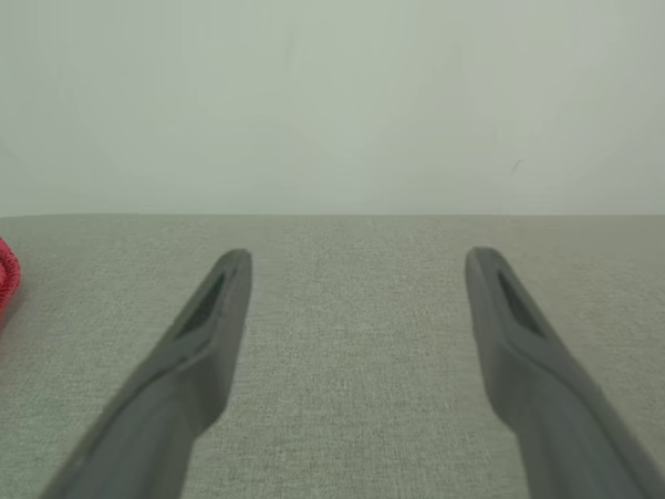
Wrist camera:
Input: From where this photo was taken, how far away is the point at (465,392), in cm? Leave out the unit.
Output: 27.3
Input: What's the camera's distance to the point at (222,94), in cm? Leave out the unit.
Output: 58.3
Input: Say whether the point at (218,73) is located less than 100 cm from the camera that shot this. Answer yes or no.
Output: Yes.
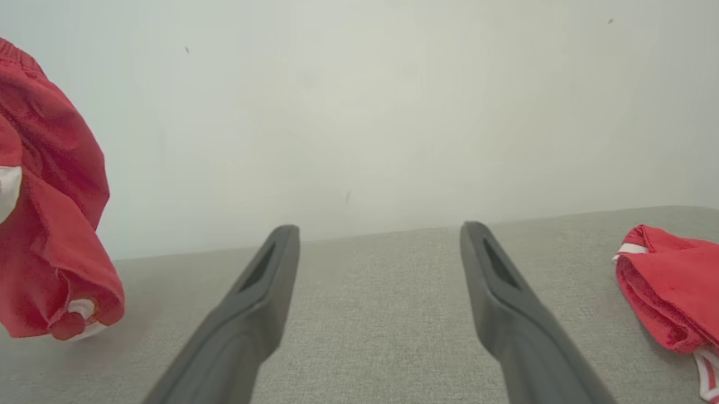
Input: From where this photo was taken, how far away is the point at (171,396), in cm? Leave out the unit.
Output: 6.5
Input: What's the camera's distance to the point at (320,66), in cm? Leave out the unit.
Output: 57.3
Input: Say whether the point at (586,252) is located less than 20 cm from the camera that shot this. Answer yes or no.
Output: No.
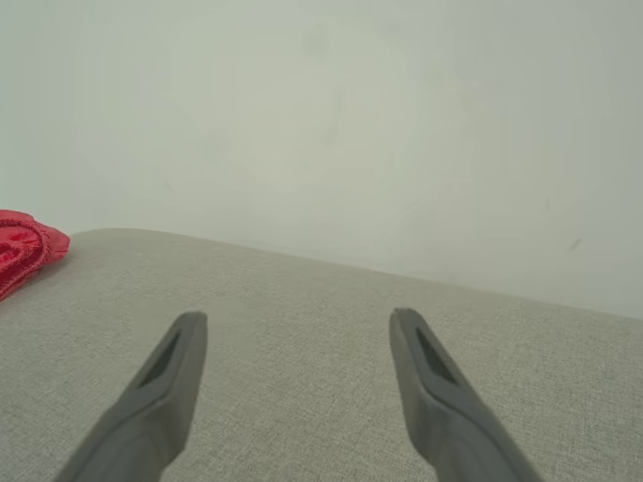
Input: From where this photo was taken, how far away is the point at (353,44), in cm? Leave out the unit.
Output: 52.7
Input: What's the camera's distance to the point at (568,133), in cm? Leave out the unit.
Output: 44.6
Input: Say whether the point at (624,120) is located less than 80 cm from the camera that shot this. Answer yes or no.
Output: Yes.
